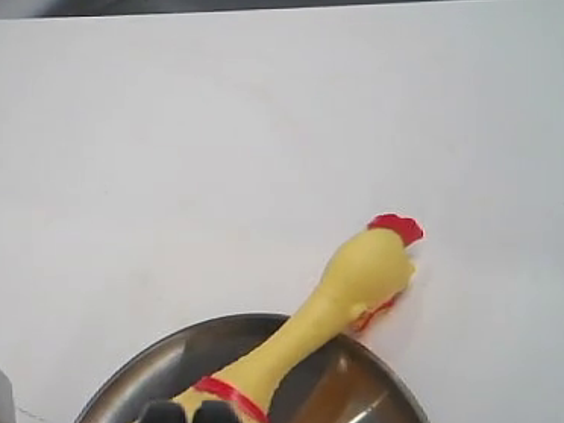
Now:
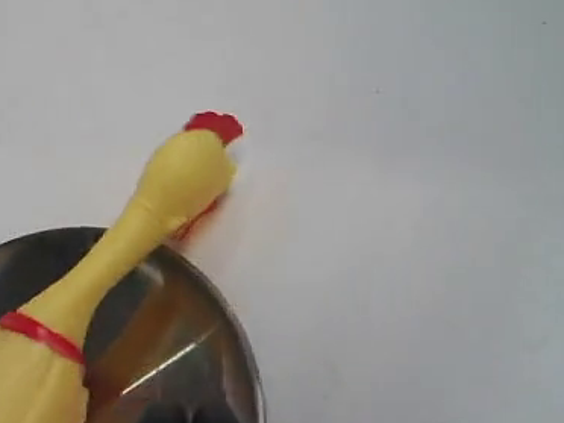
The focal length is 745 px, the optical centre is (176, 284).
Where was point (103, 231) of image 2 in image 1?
[286, 317]
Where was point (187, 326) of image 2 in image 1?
[363, 405]
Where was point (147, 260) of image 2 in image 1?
[328, 344]
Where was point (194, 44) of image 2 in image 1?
[371, 140]
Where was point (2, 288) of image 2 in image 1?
[194, 359]
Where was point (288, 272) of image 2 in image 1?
[464, 361]
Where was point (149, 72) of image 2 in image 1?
[328, 165]
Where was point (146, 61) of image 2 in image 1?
[325, 155]
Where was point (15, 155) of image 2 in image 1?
[204, 237]
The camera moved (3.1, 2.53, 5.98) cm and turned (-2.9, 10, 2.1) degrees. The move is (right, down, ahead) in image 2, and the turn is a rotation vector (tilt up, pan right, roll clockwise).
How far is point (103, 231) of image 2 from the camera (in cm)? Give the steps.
In image 1: (286, 317)
Lens distortion: small
Without the rotation = (286, 317) rotated by (2.9, -10, -2.1) degrees = (156, 277)
Shift in x = 156 - 103 = 53 px
Pixels from centre = 156 - 176 = -20 px
Depth = (focal length · move right - pixels from centre · move ahead) / shift = (745 · 3.1 - (-20) · 5.98) / 53 = (2309.5 - (-119.6)) / 53 = 2429.1 / 53 = 45.8 cm
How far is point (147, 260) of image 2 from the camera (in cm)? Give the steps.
In image 1: (328, 344)
Lens distortion: small
Without the rotation = (328, 344) rotated by (2.9, -10, -2.1) degrees = (197, 302)
Shift in x = 197 - 147 = 50 px
Pixels from centre = 197 - 176 = 21 px
Depth = (focal length · move right - pixels from centre · move ahead) / shift = (745 · 3.1 - 21 · 5.98) / 50 = (2309.5 - 125.58) / 50 = 2183.92 / 50 = 43.7 cm
